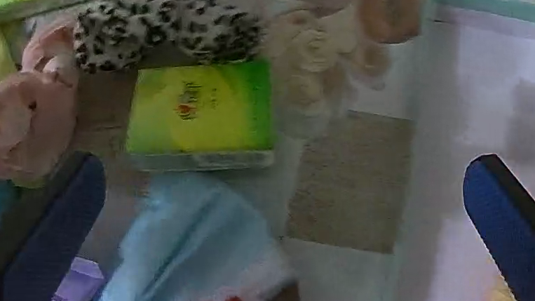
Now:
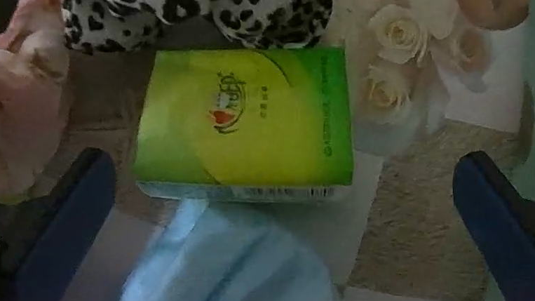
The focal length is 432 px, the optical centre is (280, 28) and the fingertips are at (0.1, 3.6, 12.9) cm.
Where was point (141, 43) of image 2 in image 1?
[129, 63]
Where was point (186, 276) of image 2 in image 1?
[163, 229]
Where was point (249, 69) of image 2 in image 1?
[204, 77]
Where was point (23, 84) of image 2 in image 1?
[49, 91]
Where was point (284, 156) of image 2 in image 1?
[227, 132]
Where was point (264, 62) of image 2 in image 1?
[214, 72]
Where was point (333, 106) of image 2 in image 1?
[260, 99]
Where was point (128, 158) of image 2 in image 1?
[120, 148]
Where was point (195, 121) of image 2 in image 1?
[168, 113]
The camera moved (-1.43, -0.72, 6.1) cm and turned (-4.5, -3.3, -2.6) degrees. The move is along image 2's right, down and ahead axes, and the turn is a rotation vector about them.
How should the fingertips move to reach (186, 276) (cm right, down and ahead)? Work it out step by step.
Same point in image 1: (163, 229)
Lens distortion: too large to triangulate
Depth by eye ≈ 11.4 cm
Right of the camera ≈ -2.9 cm
Down from the camera ≈ 7.6 cm
From the fingertips = (right, down, depth) - fingertips = (-2.9, 7.6, 11.4) - (0.1, 3.6, 12.9) = (-3.0, 4.0, -1.5) cm
Between the fingers? no
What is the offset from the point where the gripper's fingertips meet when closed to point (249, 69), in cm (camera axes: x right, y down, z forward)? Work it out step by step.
Same point in image 1: (204, 77)
Lens distortion: small
Without the rotation = (204, 77) rotated by (4.5, 3.3, 2.6) degrees = (228, 40)
Disparity in y = 40 - 69 = -29 px
Pixels from centre = 40 - 28 = 12 px
Depth = (focal length · move down - pixels from centre · move ahead) / disparity = (432 · (-0.72) - 12 · 6.1) / (-29) = (-311.04 - 73.2) / (-29) = -384.24 / (-29) = 13.2 cm
Right of the camera = (x - centre x) · depth / focal length = (249 - 280) · 13.2 / 432 = -0.9 cm
Down from the camera = (y - centre y) · depth / focal length = (69 - 28) · 13.2 / 432 = 1.3 cm
From the fingertips = (right, down, depth) - fingertips = (-0.9, 1.3, 13.2) - (0.1, 3.6, 12.9) = (-1.0, -2.3, 0.3) cm
Between the fingers? no
